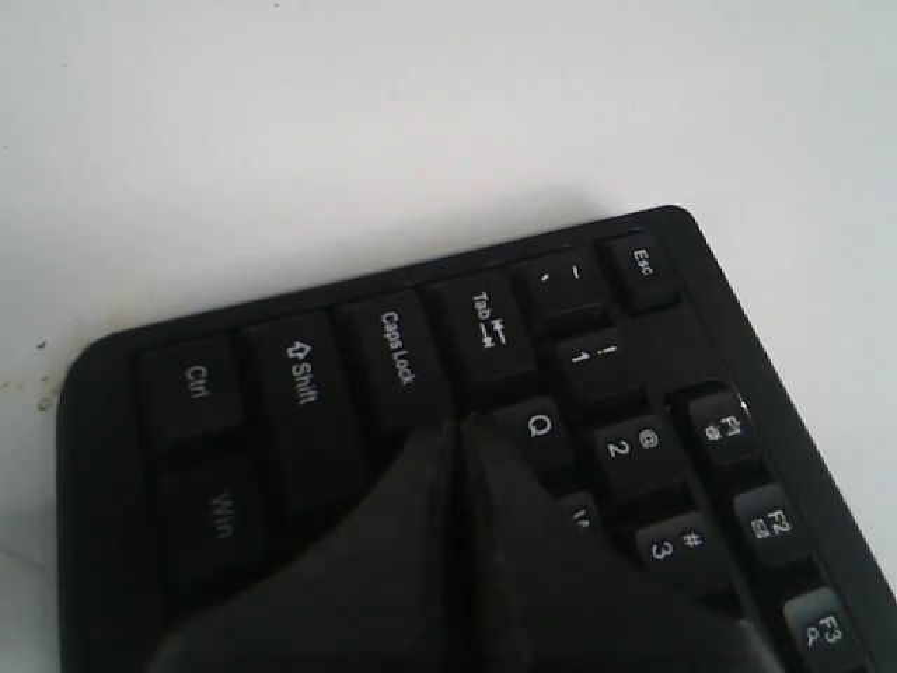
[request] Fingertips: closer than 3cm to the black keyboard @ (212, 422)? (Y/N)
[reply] N
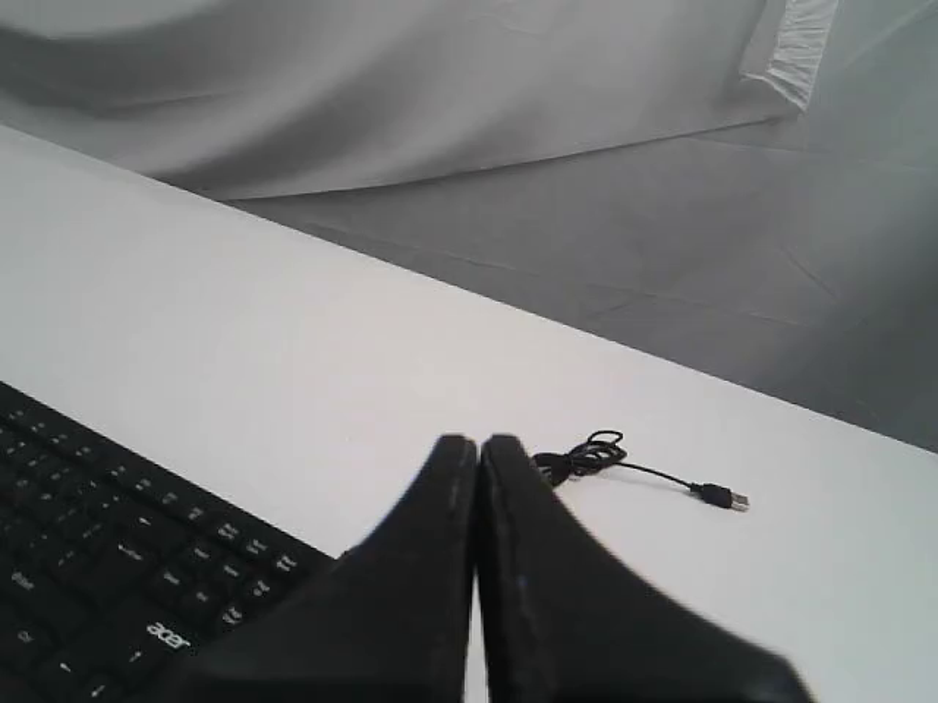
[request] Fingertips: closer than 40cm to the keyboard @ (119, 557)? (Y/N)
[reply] Y
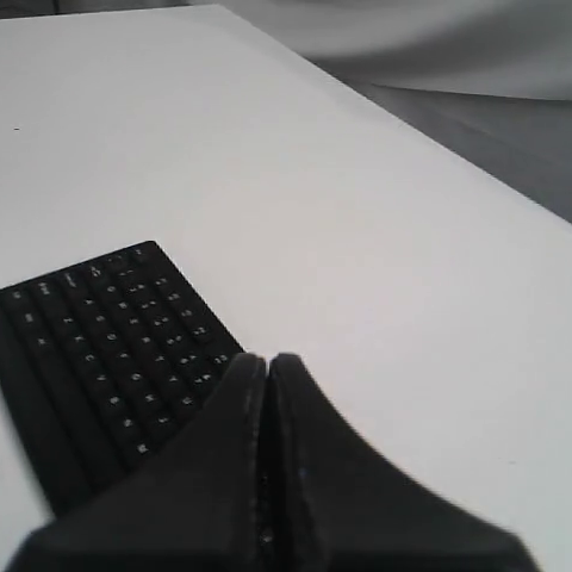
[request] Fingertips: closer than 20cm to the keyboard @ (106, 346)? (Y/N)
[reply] N
